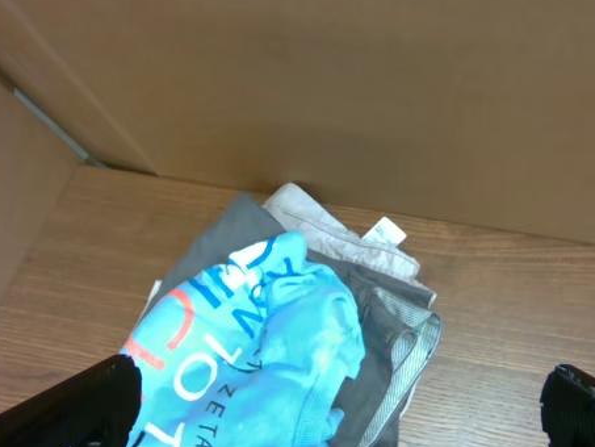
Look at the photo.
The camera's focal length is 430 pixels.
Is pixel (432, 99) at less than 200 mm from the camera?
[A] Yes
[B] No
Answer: B
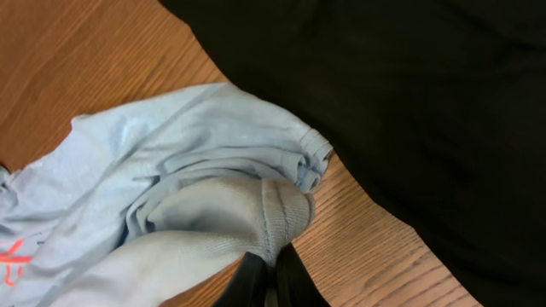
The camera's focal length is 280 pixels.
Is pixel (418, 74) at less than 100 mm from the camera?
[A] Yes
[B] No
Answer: B
